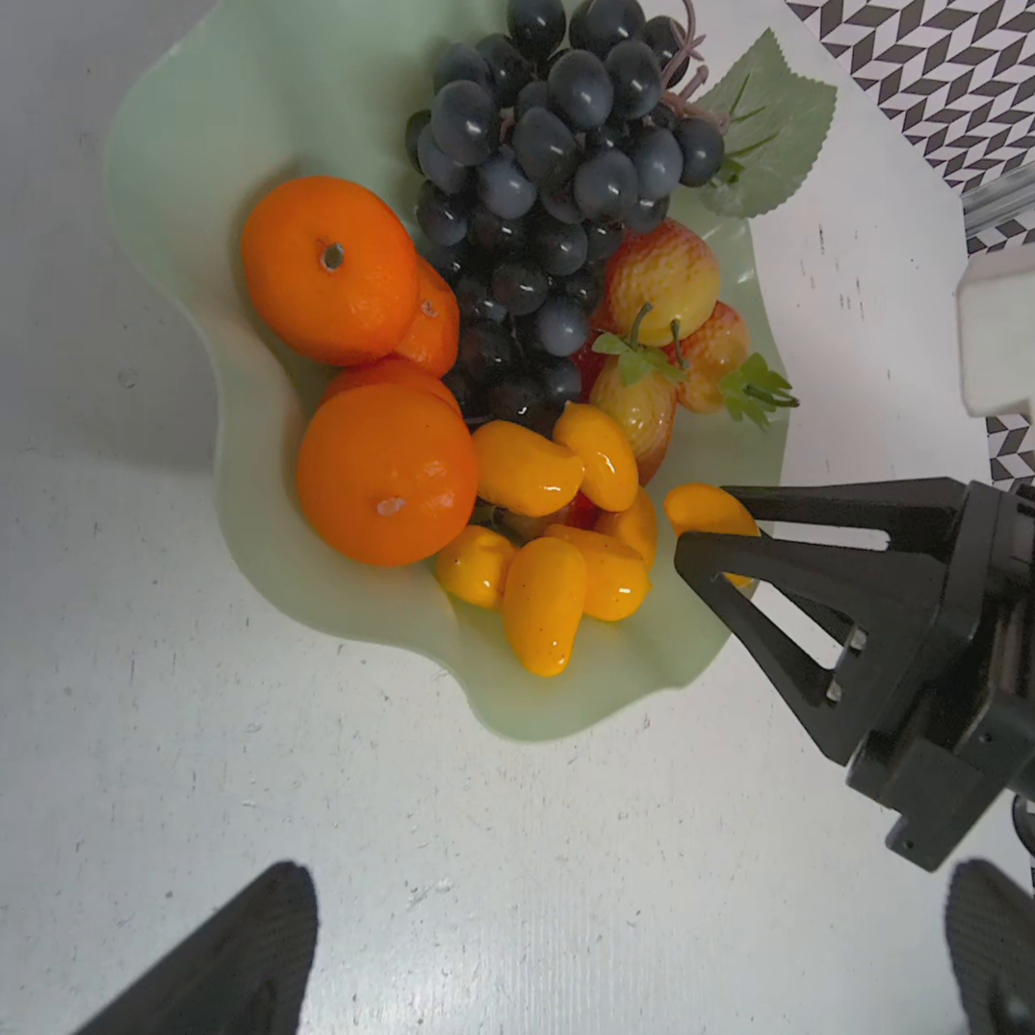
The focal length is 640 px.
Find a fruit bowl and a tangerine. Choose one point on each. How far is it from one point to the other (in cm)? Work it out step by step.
Fruit bowl: pixel (286, 90), depth: about 16.3 cm
Tangerine: pixel (324, 245), depth: about 15.3 cm
Difference across the image: about 4.3 cm
Depth difference = 16.3 - 15.3 = 1.0 cm
Straight-line distance = sqrt(difference across the image^2 + depth difference^2) = sqrt(4.3^2 + 1.0^2) = 4.4 cm
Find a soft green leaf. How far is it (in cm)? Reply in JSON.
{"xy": [780, 109], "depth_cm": 21.8}
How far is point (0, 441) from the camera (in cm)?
15.0
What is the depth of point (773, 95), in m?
0.22
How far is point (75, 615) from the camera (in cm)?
15.7
